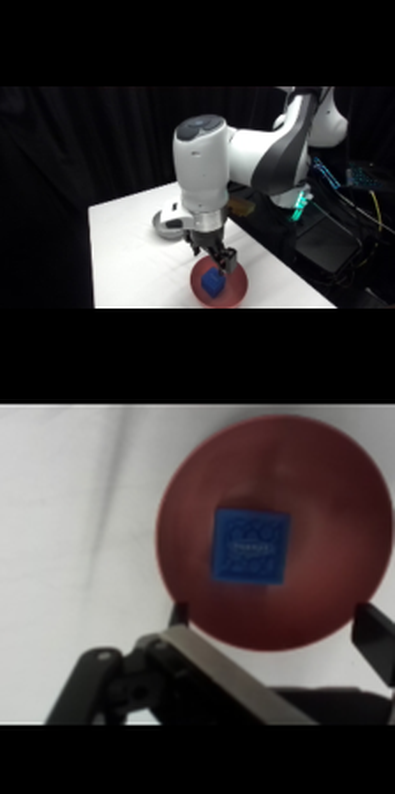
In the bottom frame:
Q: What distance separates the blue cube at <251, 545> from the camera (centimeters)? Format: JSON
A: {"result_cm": 24.9}
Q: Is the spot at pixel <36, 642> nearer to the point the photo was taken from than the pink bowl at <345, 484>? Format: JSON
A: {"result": false}
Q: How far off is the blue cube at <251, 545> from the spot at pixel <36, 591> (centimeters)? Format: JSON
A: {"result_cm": 20.9}
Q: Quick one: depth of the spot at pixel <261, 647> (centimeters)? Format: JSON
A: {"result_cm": 25.1}
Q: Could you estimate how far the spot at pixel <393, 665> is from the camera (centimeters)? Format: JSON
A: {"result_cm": 11.8}
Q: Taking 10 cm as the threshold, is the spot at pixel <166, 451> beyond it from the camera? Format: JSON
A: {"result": true}
